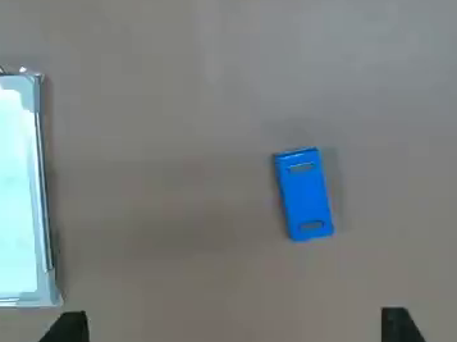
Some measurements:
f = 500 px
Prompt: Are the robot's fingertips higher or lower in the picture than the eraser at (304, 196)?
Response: lower

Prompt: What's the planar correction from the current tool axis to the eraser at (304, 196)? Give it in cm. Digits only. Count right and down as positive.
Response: [5.2, 6.7]

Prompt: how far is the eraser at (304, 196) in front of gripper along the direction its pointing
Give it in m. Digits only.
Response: 0.439

